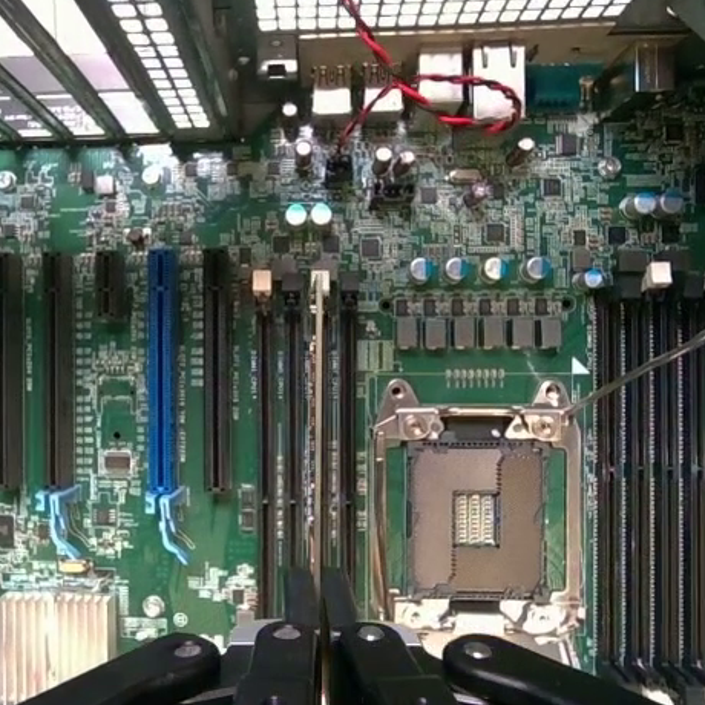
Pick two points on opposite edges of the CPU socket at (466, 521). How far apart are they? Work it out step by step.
Actual span ≈ 7.8 cm
Endpoints: (370, 521), (581, 521)
Span in the image = 581 - 370 = 211 px
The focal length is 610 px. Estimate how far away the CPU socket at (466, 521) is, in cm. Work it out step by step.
Distance from the camera = focal length · actual span / span in the image = 610 · 7.8 / 211 = 22.5 cm
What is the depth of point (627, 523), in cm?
21.8
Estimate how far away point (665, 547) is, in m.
0.215
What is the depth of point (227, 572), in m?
0.230
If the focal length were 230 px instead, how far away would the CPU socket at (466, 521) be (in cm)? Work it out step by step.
Distance from the camera = focal length · actual span / span in the image = 230 · 7.8 / 211 = 8.5 cm
